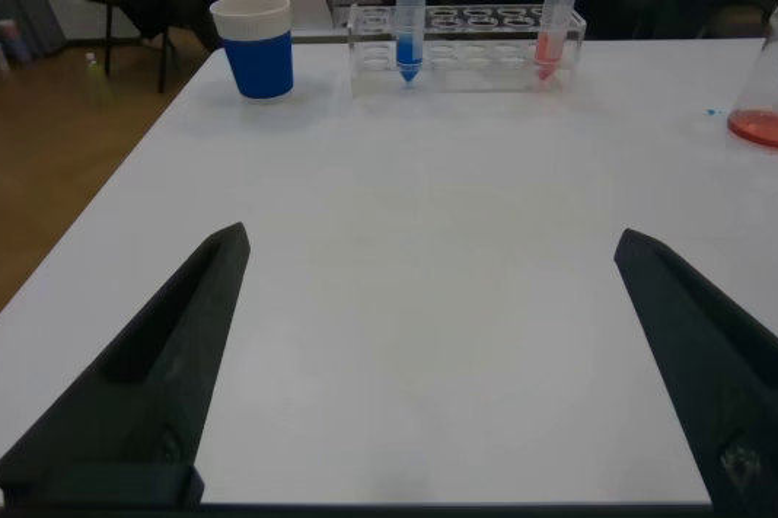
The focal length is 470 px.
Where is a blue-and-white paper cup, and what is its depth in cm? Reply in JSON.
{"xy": [258, 79], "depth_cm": 47.9}
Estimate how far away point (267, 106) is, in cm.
49.6
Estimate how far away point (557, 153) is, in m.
0.418
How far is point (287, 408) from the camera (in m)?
0.243
